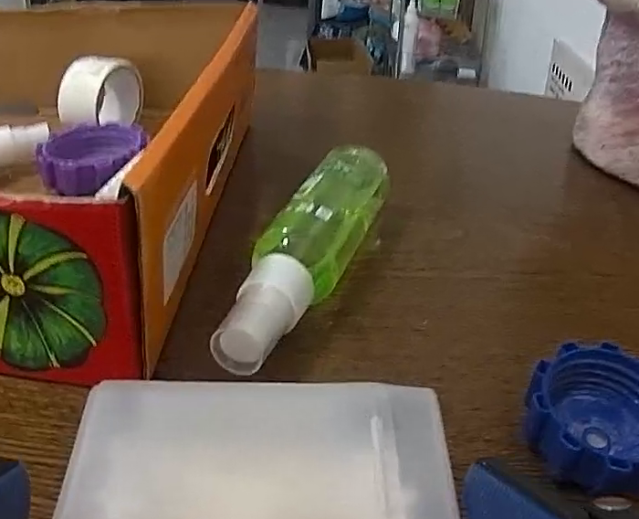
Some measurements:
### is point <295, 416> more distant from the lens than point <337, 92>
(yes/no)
no

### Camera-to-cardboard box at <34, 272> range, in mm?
174 millimeters

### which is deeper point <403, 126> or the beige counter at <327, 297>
not visible

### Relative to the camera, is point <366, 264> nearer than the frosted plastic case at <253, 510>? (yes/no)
no

